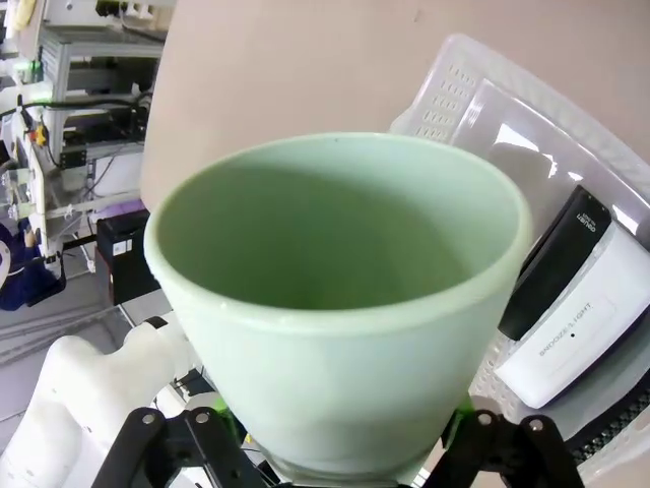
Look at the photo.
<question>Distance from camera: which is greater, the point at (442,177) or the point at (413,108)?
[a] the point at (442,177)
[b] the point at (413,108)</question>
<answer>b</answer>
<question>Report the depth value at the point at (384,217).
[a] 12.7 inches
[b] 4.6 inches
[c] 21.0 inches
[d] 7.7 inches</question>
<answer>b</answer>
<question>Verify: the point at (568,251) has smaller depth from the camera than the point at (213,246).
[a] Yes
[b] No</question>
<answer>b</answer>
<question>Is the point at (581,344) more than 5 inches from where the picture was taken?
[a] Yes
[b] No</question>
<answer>a</answer>
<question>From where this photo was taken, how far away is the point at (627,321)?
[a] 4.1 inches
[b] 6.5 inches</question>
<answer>b</answer>
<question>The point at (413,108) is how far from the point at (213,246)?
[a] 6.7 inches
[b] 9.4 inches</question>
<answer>a</answer>
